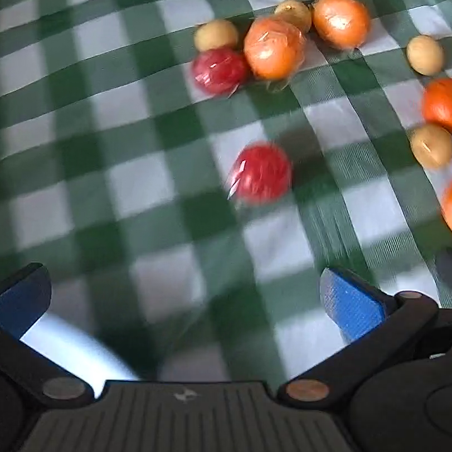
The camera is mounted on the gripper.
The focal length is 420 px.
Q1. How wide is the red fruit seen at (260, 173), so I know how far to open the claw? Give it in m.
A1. 0.032 m.

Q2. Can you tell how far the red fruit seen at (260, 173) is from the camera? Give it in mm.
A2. 205 mm.

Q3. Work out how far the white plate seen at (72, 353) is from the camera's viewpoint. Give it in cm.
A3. 16.9 cm.

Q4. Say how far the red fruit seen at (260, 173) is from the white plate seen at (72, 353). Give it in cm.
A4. 12.5 cm.

